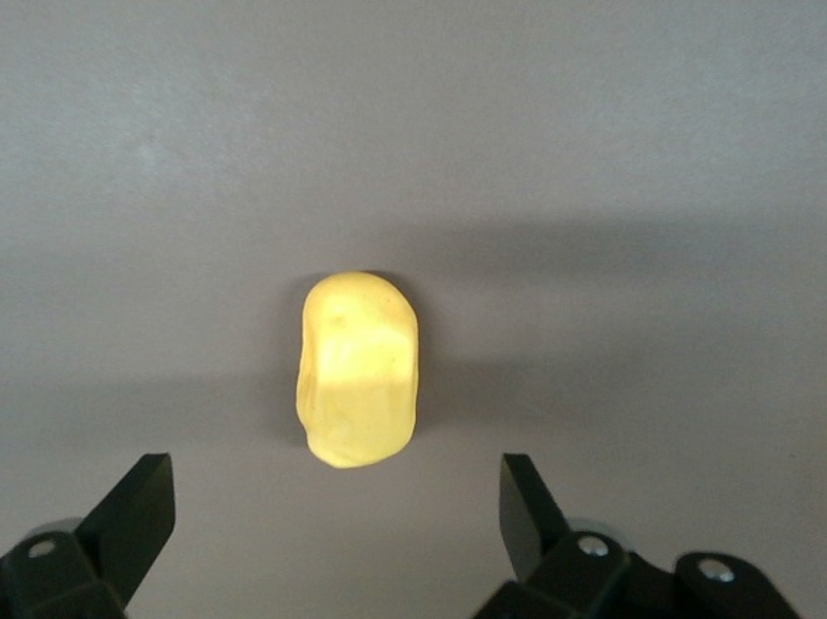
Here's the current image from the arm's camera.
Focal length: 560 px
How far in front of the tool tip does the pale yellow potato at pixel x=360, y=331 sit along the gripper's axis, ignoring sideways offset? 71mm
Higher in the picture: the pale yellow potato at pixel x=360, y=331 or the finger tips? the pale yellow potato at pixel x=360, y=331
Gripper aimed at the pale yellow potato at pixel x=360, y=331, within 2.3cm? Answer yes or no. no
